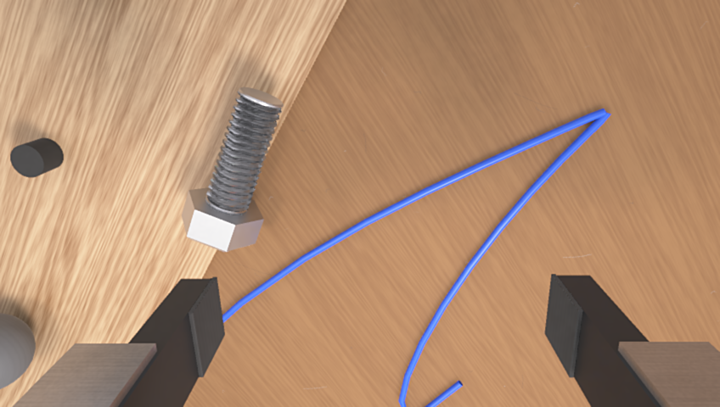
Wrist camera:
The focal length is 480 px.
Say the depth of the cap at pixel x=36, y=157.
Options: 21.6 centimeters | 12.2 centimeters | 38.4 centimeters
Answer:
21.6 centimeters
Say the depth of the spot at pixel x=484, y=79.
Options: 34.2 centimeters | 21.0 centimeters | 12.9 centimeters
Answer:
21.0 centimeters
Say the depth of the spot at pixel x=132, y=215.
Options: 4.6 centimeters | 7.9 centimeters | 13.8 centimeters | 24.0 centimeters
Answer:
24.0 centimeters
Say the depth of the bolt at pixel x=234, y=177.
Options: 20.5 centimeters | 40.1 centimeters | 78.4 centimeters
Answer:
20.5 centimeters
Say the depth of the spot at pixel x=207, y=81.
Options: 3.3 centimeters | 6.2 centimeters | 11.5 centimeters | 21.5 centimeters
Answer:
21.5 centimeters
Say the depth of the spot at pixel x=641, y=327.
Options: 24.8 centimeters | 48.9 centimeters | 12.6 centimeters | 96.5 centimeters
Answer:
24.8 centimeters
